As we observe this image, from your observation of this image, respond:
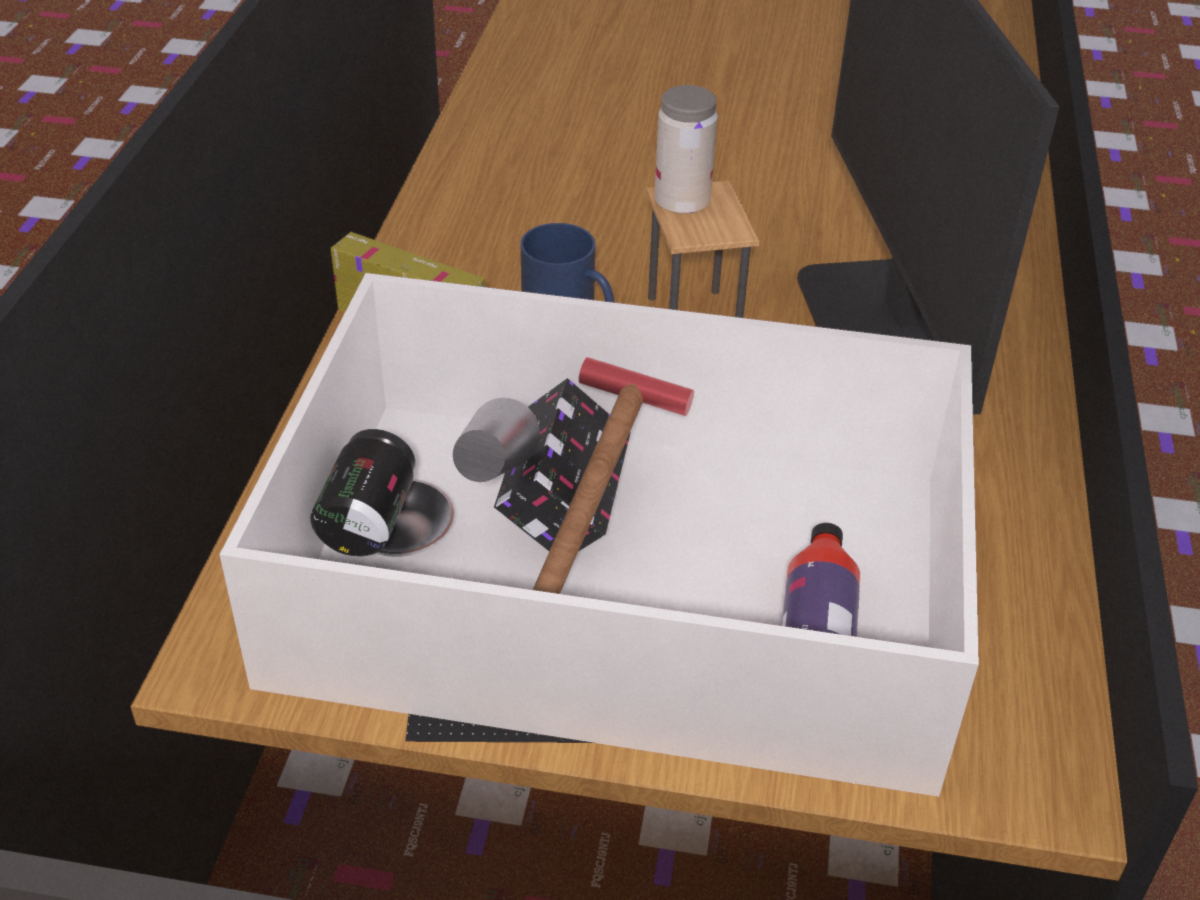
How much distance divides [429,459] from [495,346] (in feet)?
0.449

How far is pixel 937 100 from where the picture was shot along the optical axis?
1.464m

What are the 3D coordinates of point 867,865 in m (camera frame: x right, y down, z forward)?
(0.409, 0.635, 2.211)

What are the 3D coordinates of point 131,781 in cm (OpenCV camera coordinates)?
(-59.7, 42.2, 184.3)

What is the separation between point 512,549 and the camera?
1.404 meters

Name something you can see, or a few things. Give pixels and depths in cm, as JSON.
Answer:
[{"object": "jar", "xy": [685, 149], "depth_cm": 153.2}]

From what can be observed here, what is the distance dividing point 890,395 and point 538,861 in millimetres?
1100

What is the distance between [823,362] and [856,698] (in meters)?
0.394

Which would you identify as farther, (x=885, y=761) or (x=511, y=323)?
(x=511, y=323)

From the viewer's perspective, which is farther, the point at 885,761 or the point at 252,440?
the point at 252,440

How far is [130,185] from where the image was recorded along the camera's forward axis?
1628 millimetres

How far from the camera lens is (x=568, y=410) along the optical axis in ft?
4.626

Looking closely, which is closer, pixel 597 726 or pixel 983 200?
pixel 597 726

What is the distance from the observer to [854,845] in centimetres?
223.7

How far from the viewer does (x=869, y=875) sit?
2.198 metres

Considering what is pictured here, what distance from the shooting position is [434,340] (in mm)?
1485

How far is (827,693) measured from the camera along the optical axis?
1.144 metres

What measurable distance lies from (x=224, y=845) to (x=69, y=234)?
1090 millimetres
